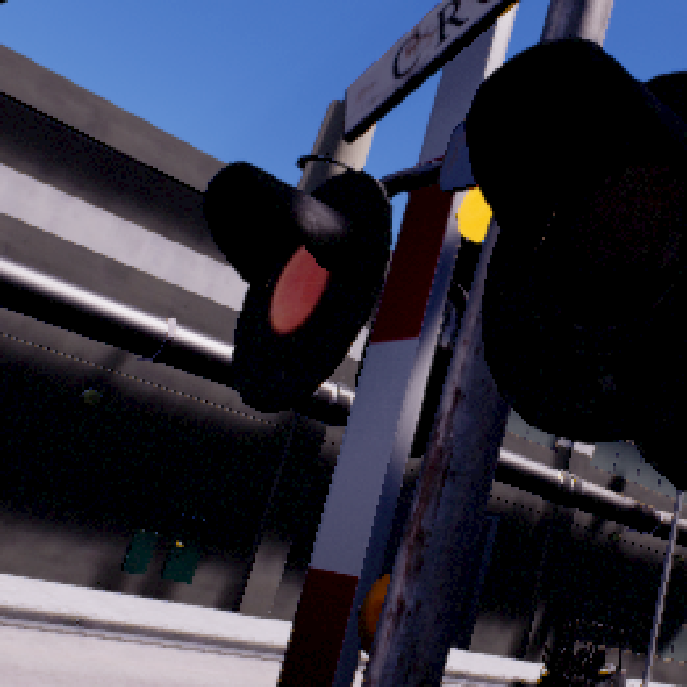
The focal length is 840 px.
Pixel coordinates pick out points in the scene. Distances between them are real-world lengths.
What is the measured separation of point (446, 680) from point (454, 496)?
21.5m

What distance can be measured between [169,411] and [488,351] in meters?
21.4

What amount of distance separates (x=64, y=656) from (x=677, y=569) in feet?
86.7

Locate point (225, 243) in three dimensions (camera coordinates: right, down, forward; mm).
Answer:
(-335, -310, 2663)

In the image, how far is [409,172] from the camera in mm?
2508

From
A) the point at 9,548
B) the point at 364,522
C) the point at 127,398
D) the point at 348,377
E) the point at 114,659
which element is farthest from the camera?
the point at 348,377

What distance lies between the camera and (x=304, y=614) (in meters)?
2.35

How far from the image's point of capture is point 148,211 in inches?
882

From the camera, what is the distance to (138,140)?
21980 millimetres

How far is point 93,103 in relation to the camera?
21443 mm

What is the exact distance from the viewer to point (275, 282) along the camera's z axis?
2.70 m

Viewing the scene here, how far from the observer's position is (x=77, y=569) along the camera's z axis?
2150cm

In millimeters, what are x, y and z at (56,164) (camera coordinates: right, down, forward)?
(-6470, -4262, 21293)

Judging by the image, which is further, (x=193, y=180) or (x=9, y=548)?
(x=193, y=180)

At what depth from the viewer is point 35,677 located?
13.4m

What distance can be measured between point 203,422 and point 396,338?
69.0ft

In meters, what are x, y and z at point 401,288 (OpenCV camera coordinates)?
(0.19, -0.17, 2.53)

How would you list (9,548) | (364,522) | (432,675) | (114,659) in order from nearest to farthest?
1. (432,675)
2. (364,522)
3. (114,659)
4. (9,548)

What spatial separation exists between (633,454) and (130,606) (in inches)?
797

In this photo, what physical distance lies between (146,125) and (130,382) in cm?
640

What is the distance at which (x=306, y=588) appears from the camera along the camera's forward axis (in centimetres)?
238

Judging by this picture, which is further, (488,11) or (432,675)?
(488,11)
